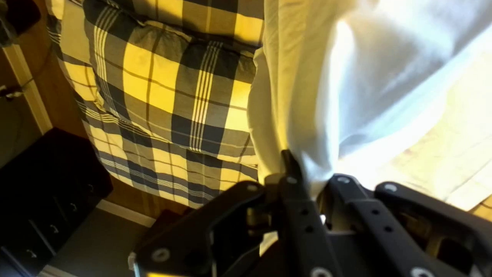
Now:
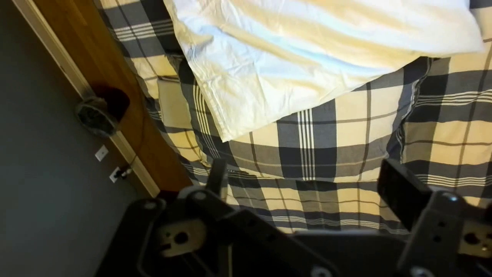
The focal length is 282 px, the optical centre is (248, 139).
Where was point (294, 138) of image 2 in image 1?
[188, 110]
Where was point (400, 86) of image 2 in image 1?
hidden
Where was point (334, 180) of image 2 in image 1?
[217, 156]
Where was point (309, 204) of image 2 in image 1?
[194, 175]
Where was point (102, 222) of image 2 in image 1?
out of view
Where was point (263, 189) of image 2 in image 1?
[154, 149]
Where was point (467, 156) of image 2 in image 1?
hidden
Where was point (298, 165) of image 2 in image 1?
[187, 135]
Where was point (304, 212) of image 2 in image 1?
[188, 182]
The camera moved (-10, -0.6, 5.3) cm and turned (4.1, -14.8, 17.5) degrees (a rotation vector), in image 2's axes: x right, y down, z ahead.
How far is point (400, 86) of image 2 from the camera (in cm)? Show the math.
In image 1: hidden, so can't triangulate
Depth by eye ≈ 67.2 cm
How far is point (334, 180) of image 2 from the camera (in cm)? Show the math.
In image 1: (217, 156)
Lens distortion: small
With the camera's turn undone = (217, 156) rotated by (-4.1, 14.8, -17.5) degrees = (299, 174)
Disparity in x = 299 − 334 = -35 px
Pixels from centre = 299 − 248 = 51 px
Depth = (focal length × move right − pixels from centre × move ahead) / disparity = (282 × (-10) − 51 × 5.3) / (-35) = (-2820 − 270.3) / (-35) = -3090.3 / (-35) = 88.3 cm
